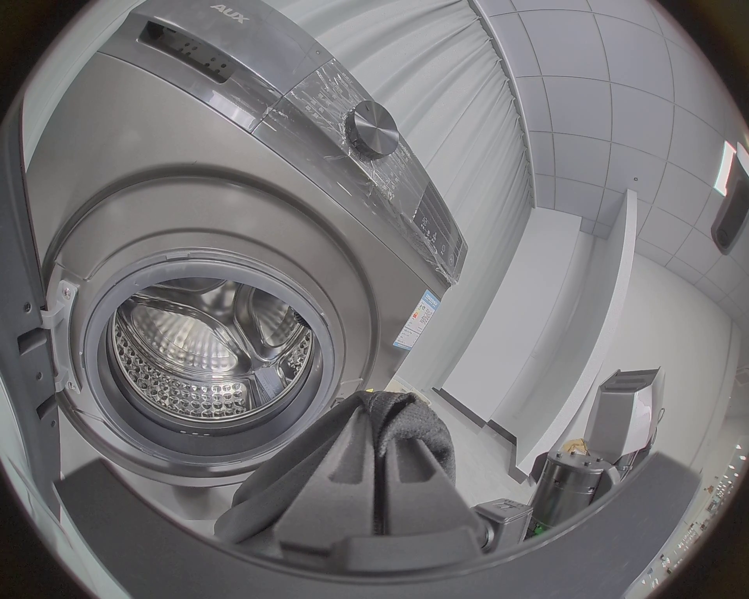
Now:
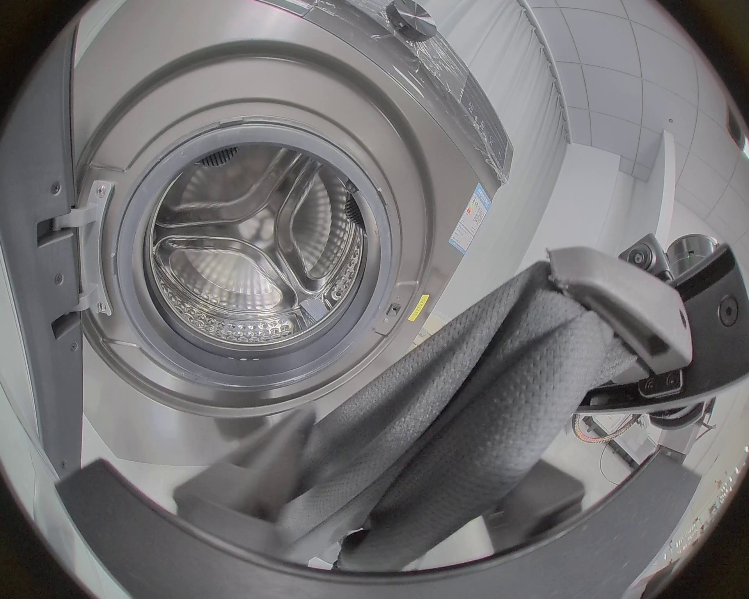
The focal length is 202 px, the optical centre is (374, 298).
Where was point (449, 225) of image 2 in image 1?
[394, 331]
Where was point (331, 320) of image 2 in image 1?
[281, 404]
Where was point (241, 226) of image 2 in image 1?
[203, 295]
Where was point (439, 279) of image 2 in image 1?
[383, 374]
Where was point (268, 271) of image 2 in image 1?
[225, 339]
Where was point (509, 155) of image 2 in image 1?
[462, 256]
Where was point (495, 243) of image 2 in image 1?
[457, 305]
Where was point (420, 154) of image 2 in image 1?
[365, 276]
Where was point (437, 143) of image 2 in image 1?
[384, 264]
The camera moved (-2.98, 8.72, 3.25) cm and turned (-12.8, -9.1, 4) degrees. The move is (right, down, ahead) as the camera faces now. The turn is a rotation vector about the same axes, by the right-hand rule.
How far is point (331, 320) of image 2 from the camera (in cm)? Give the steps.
In image 1: (281, 404)
Lens distortion: too large to triangulate
Depth ≈ 34.9 cm
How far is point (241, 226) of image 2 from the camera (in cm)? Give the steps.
In image 1: (203, 295)
Lens distortion: too large to triangulate
Depth ≈ 38.0 cm
